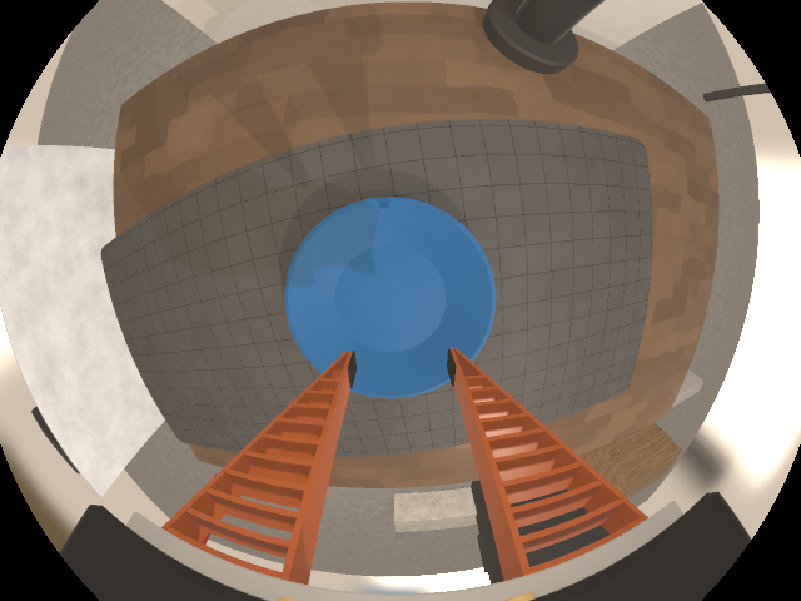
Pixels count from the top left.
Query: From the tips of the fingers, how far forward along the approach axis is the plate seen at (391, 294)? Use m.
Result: Approx. 0.091 m.
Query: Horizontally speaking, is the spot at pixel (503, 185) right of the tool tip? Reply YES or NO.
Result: YES
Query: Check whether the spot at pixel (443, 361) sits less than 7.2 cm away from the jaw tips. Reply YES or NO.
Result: NO
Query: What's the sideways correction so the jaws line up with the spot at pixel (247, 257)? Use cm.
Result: Looks like 12.9 cm left.
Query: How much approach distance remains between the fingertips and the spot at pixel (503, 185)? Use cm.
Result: About 9.8 cm along the axis.
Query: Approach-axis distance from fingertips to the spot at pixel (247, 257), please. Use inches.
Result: Roughly 3.8 in ahead of the tips.
